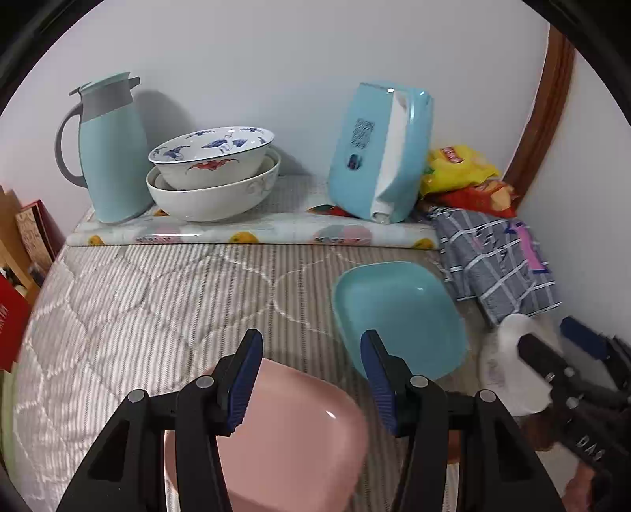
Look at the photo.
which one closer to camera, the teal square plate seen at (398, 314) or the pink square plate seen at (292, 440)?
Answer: pink square plate
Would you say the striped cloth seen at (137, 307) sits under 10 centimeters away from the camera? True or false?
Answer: false
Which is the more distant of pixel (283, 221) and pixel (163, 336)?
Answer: pixel (283, 221)
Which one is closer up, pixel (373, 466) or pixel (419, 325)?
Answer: pixel (373, 466)
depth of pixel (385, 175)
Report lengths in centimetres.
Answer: 27.5
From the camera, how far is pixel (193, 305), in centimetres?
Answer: 24.0
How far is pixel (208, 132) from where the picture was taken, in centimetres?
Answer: 33.0
